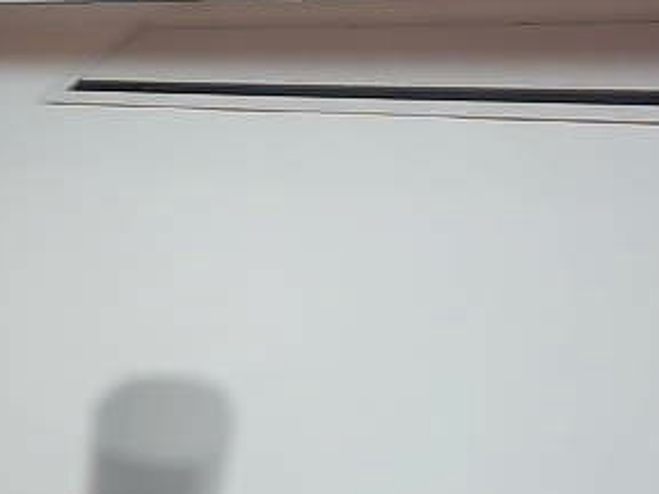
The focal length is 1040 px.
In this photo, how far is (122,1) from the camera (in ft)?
2.404

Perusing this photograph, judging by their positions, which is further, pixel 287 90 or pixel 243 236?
pixel 287 90

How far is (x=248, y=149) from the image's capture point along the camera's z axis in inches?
20.01

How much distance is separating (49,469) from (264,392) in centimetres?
7.6

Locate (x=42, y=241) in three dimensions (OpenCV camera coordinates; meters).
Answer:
(-0.130, -0.003, 0.462)

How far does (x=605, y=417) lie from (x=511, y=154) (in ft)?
0.556

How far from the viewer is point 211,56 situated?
617 millimetres

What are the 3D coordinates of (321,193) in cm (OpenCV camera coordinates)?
(-0.4, -2.4, 46.0)

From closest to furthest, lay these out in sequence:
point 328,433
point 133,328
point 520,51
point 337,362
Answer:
point 328,433 < point 337,362 < point 133,328 < point 520,51

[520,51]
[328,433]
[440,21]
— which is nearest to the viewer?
[328,433]

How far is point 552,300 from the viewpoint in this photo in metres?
0.374

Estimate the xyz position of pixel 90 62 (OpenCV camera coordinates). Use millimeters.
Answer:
(-149, -115, 639)

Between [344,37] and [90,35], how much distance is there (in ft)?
0.607

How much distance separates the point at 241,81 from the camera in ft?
1.904

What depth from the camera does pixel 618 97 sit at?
492 millimetres

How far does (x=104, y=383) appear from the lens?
1.209 feet

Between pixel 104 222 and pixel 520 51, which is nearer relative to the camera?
pixel 104 222

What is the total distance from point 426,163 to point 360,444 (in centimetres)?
17.7

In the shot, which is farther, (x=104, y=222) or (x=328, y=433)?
(x=104, y=222)

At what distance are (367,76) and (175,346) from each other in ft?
0.752

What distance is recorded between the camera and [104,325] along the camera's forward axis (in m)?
0.399

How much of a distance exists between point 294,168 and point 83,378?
159 mm

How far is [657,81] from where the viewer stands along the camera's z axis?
0.499m
